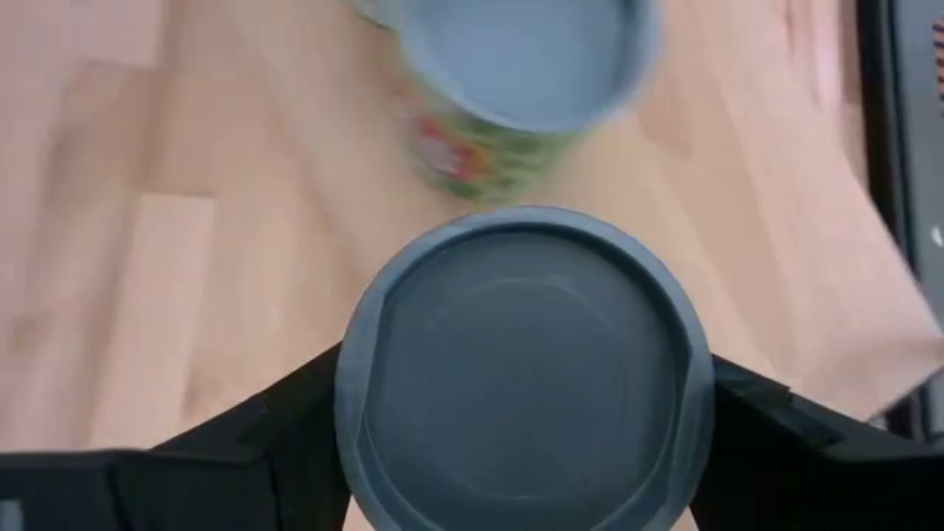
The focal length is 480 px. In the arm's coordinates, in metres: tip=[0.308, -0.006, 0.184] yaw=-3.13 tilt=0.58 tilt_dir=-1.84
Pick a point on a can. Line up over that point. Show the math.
Can: at (525, 387)
Going straight down, the gripper lands at: (513, 350)
Error right in the image ≈ -0.004 m
Error up in the image ≈ -0.007 m
Image right, in the arm's axes = (cos(yaw), sin(yaw)) = (cos(-3.13), sin(-3.13)) = (-1.000, -0.012)
Image up, in the arm's axes = (-sin(yaw), cos(yaw)) = (0.012, -1.000)
Move = error right × image right + error up × image up = -0.004 × (-1.000, -0.012) + (-0.007) × (0.012, -1.000) = (0.004, 0.007) m
Goal = tip + move = (0.308, -0.006) + (0.004, 0.007) = (0.312, 0.001) m
Distance to move = √(0.004² + 0.007²) = 0.008 m
Lined up already (within 0.02 m)? 0.008 < 0.02, so yes
